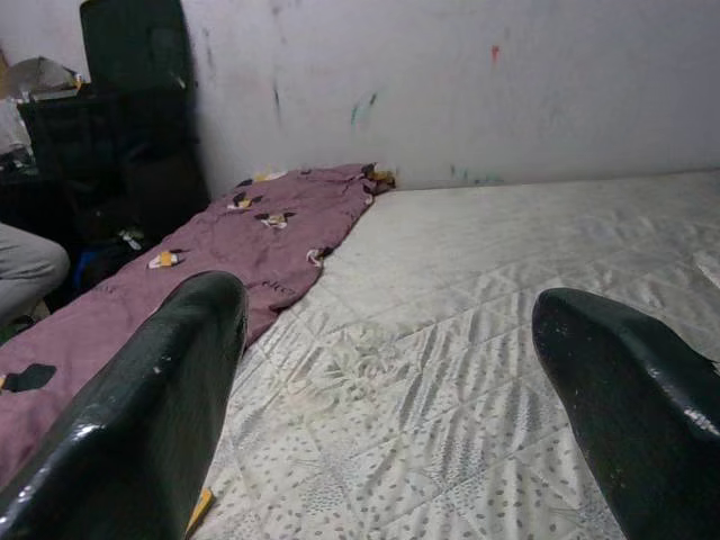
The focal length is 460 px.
**Question:** Could you estimate how far the spot at (203, 313) is from the camera?
A) 80 mm B) 45 mm
**Answer:** A) 80 mm

**Question:** depth from camera for the spot at (383, 496)
A) 265 mm B) 134 mm C) 526 mm
**Answer:** C) 526 mm

**Question:** Would you say the spot at (629, 474) or the spot at (275, 359) is farther from the camera?
A) the spot at (629, 474) B) the spot at (275, 359)
**Answer:** B) the spot at (275, 359)

